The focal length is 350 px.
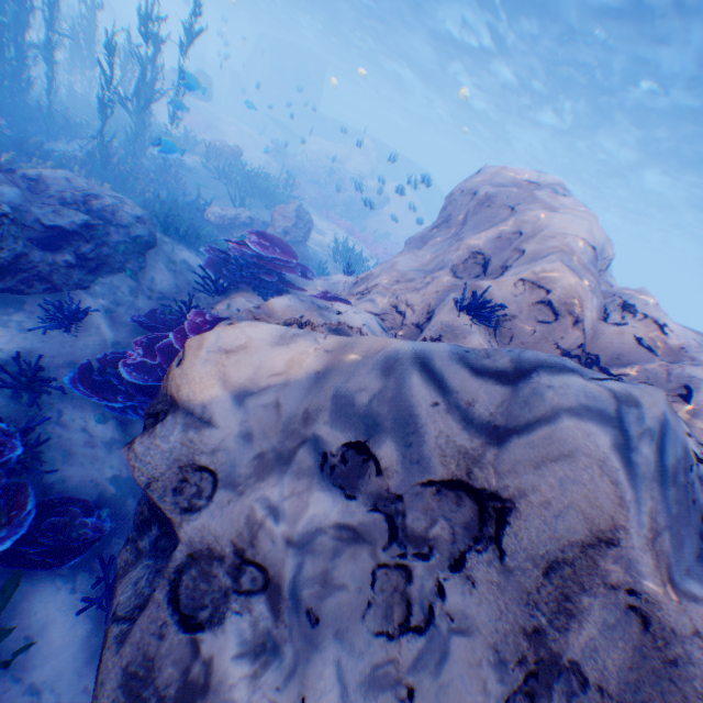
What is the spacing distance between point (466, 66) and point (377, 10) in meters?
7.10

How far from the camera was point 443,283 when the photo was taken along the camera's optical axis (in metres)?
5.77

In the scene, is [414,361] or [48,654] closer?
[414,361]

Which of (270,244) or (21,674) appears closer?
(21,674)

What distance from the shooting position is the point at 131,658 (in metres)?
2.18

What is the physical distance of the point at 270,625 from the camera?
7.52 ft

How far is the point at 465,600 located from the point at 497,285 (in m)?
4.14

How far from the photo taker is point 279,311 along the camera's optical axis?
448 centimetres

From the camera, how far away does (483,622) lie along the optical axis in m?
2.13

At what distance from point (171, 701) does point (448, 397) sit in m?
2.57

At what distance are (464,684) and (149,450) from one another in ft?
8.65

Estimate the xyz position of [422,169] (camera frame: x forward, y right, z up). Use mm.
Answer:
(37094, 7477, 19184)

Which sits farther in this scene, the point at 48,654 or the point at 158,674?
the point at 48,654

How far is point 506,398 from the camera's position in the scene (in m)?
2.61

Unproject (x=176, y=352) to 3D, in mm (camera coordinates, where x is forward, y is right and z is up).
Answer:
(4570, -2278, -7)

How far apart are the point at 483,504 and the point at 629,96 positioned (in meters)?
24.6

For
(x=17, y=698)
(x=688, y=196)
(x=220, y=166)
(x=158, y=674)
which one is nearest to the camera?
(x=158, y=674)

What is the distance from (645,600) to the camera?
2002 mm

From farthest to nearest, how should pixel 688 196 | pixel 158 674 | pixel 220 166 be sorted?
pixel 688 196
pixel 220 166
pixel 158 674

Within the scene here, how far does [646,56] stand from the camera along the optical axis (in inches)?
572

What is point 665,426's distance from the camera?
2.30m

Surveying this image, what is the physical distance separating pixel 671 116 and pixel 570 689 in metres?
25.5

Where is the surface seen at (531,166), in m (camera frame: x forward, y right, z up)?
(42.75, 21.84, 22.51)
